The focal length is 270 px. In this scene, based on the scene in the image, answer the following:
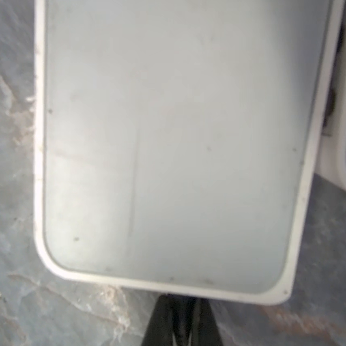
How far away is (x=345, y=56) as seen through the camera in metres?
0.063

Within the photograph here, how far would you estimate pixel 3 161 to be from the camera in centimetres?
9.4

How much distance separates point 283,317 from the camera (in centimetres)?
10.1

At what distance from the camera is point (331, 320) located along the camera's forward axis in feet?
0.327

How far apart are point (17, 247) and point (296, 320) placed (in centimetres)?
10.3

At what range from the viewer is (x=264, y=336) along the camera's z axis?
0.338ft

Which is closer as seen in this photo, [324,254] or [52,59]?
[52,59]

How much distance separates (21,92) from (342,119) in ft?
0.309

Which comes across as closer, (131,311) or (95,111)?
(95,111)

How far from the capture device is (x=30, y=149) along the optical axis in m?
0.093

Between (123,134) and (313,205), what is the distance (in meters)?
0.065

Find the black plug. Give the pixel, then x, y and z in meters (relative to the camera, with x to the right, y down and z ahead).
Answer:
[179, 331], at (0.002, 0.040, 0.078)

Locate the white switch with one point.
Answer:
(165, 109)

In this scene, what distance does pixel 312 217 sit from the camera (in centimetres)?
9.2

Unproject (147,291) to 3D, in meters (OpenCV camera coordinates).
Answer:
(-0.009, 0.040, 0.102)

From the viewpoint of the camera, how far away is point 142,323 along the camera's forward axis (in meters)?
0.105

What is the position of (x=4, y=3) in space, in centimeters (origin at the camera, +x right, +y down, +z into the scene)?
(-5.2, -4.9, 8.3)
